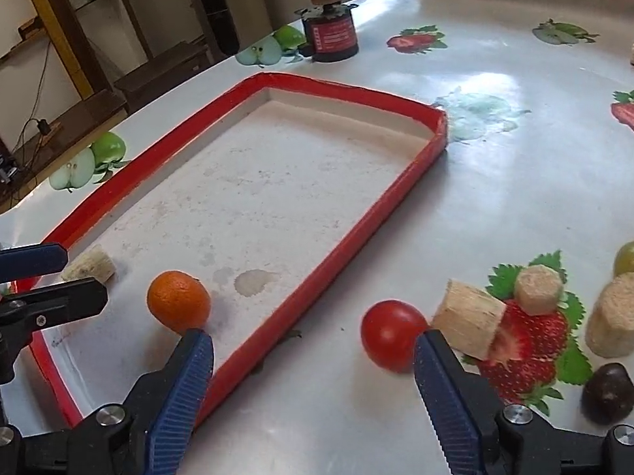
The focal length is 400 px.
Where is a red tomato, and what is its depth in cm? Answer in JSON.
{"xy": [392, 325], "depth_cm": 17.2}
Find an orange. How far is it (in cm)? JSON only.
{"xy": [178, 299], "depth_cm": 20.1}
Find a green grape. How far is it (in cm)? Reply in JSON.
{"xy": [632, 258], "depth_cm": 16.4}
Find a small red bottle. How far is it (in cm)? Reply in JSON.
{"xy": [331, 34], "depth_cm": 40.4}
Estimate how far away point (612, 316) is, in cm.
14.4
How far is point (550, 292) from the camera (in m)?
0.17
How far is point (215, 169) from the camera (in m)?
0.33
